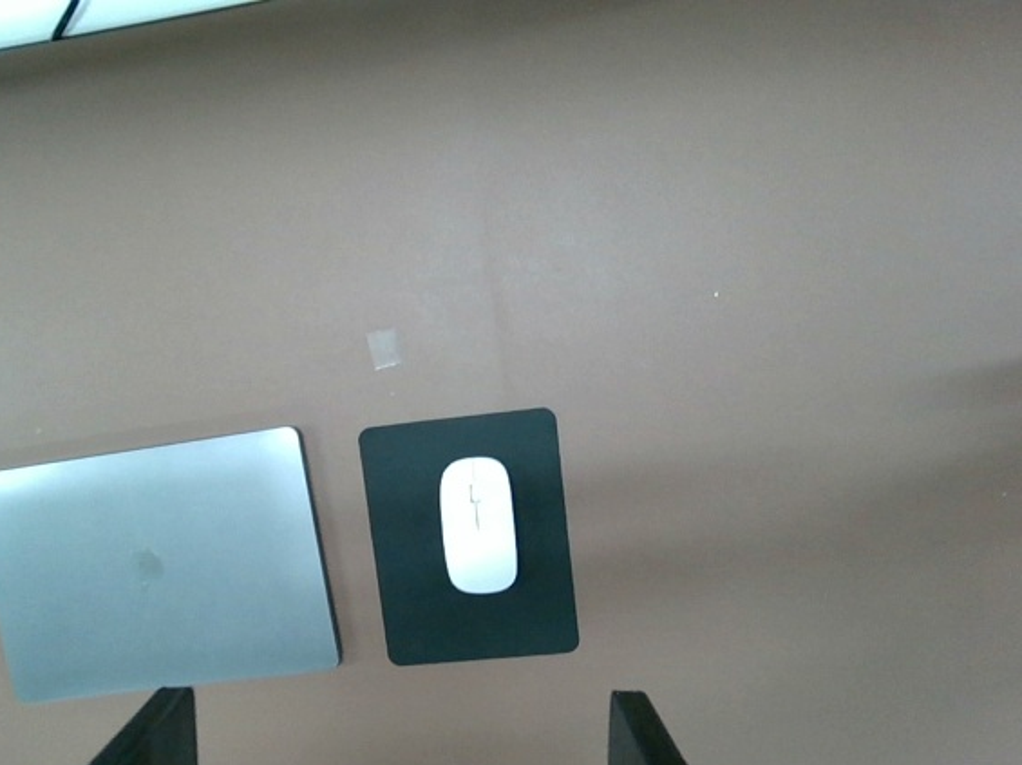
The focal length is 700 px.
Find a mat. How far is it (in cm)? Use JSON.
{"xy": [473, 624], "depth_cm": 59.5}
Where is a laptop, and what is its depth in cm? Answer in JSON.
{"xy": [156, 561], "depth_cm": 60.4}
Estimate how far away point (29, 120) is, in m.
0.575
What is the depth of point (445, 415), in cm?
57.5
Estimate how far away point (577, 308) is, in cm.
55.5
